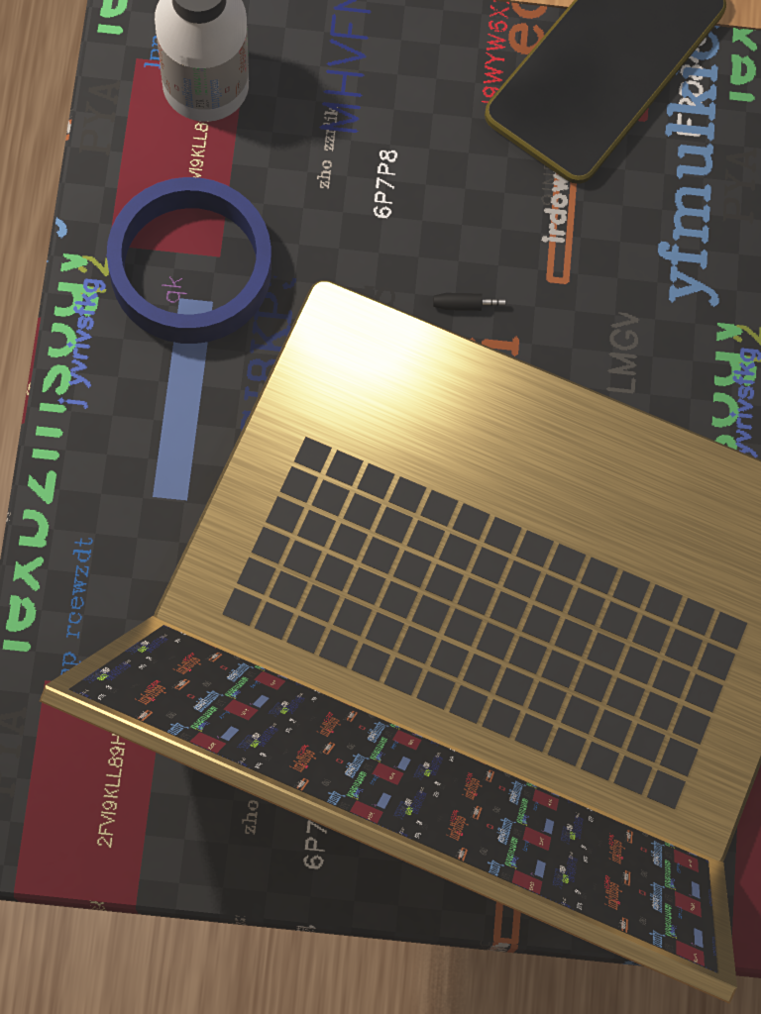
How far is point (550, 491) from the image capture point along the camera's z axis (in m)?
1.178

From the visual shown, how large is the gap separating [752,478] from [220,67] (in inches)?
14.79

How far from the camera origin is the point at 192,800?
1131 millimetres

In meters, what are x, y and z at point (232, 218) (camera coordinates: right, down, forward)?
(-0.085, -0.166, 1.226)

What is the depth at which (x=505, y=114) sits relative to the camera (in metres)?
1.246

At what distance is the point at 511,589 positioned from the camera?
3.803 feet

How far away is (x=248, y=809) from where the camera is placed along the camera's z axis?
1.131 meters

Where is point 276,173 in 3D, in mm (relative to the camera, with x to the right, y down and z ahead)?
(-60, -194, 1241)

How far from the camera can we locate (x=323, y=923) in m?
1.115

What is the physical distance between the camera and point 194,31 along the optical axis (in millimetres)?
1166

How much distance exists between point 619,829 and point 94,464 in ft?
1.150

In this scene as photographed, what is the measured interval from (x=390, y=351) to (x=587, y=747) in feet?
0.813

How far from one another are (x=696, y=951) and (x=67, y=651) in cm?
39.0

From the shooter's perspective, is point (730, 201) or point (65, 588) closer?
point (65, 588)

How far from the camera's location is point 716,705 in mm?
1146

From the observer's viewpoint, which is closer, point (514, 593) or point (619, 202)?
point (514, 593)

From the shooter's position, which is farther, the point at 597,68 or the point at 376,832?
the point at 597,68

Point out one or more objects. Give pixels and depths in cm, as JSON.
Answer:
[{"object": "laptop", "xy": [470, 632], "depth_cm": 115.1}]
